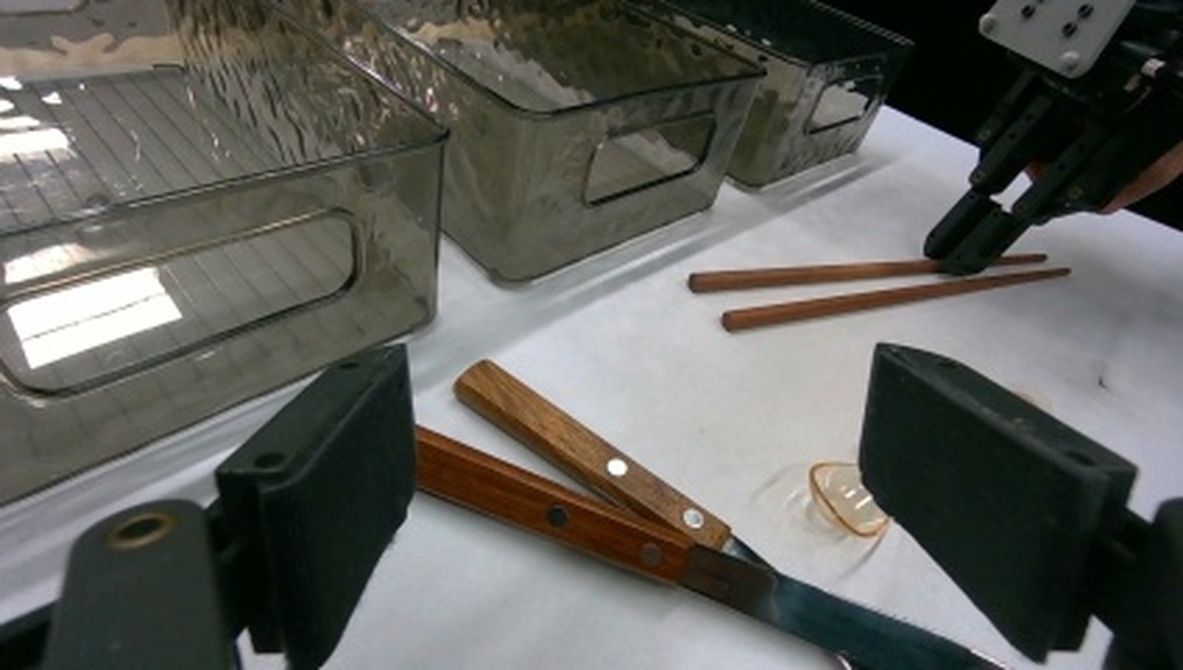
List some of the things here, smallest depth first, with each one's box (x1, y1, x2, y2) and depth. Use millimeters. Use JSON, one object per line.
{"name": "clear gray plastic bin", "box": [0, 0, 446, 502], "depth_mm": 139}
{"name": "wooden handled knife", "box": [455, 360, 1002, 670], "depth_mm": 164}
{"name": "clear gray plastic bin", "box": [271, 0, 762, 282], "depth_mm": 218}
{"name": "brown wooden chopstick", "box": [723, 268, 1069, 332], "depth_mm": 284}
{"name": "brown wooden chopstick", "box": [686, 254, 1046, 293], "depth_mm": 285}
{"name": "clear gray plastic bin", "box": [639, 0, 912, 187], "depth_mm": 336}

